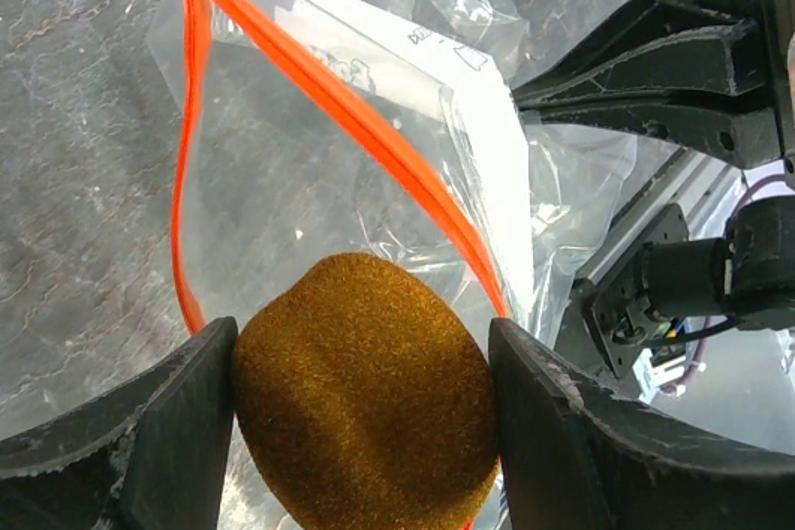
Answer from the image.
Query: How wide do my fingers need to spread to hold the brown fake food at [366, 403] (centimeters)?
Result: 5.4 cm
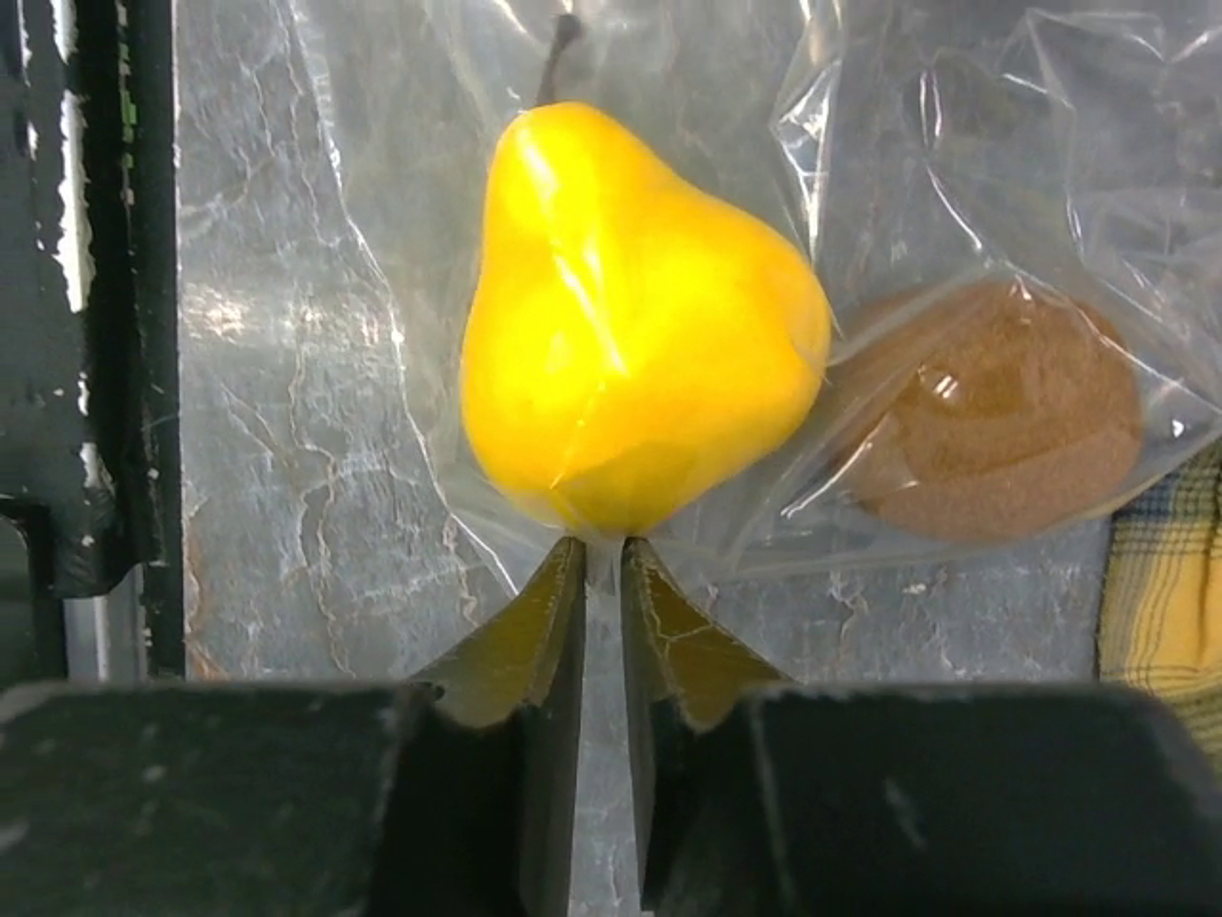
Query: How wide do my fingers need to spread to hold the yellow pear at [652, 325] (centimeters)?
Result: 6.5 cm
